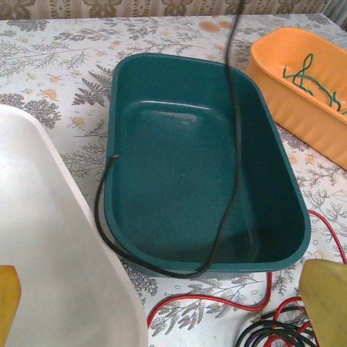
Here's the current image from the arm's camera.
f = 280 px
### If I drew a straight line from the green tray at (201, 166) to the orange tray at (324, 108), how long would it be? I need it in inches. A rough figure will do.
about 6 inches

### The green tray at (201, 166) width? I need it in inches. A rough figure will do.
about 6 inches

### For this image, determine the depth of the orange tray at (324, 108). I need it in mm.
about 319 millimetres

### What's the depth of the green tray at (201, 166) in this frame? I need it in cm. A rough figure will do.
about 32 centimetres

